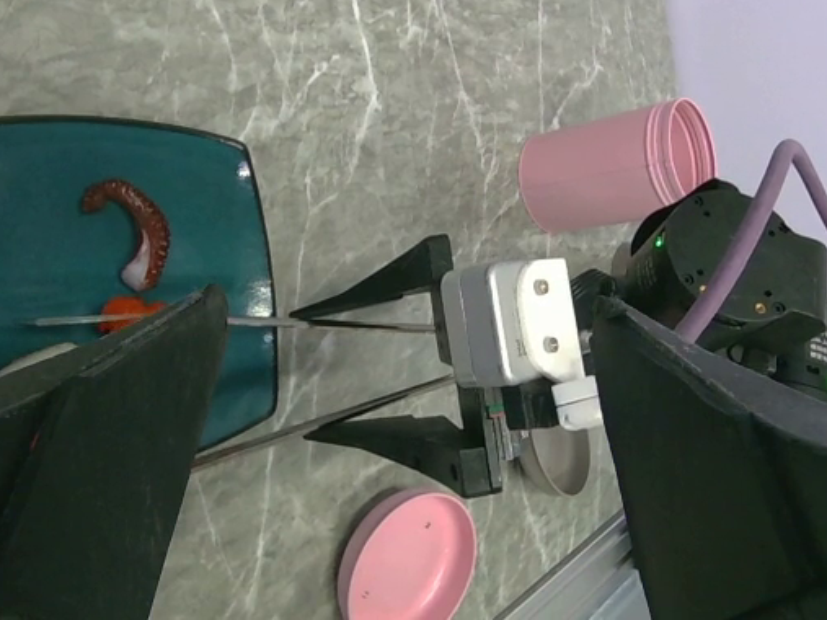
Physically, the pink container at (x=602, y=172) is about 0.187 meters in length.
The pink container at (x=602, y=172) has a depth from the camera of 0.575 meters.
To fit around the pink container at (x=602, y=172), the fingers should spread 0.096 meters.
